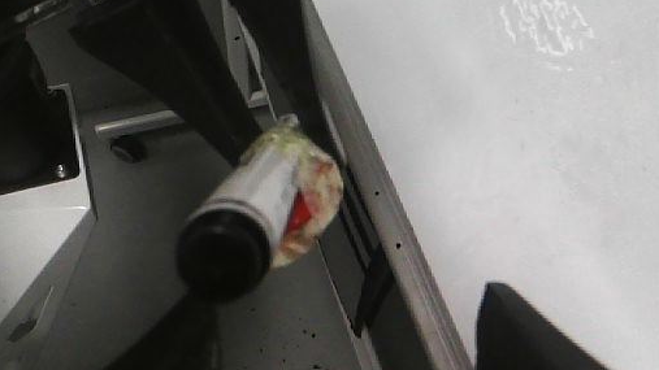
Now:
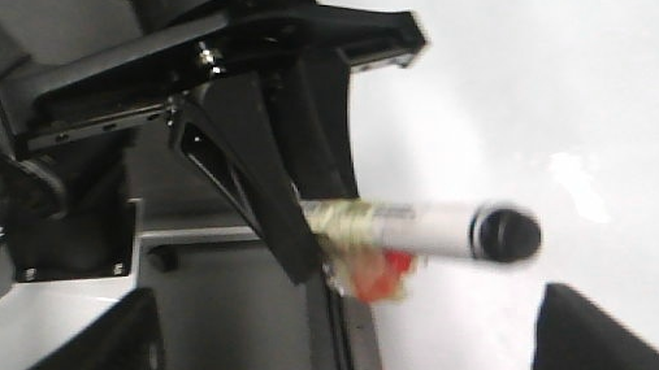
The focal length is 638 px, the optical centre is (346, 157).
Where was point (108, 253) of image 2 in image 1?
[41, 155]
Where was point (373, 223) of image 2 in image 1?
moved
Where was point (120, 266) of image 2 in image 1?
[62, 168]
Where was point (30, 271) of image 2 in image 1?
out of view
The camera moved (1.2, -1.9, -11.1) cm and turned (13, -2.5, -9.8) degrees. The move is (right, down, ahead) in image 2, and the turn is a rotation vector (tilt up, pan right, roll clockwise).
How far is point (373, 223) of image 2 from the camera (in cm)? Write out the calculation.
Same point in image 1: it moved, so can't triangulate
Depth by eye ≈ 18.7 cm
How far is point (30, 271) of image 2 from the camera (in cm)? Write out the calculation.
Same point in image 1: out of view, so can't triangulate
Depth by eye ≈ 54.0 cm
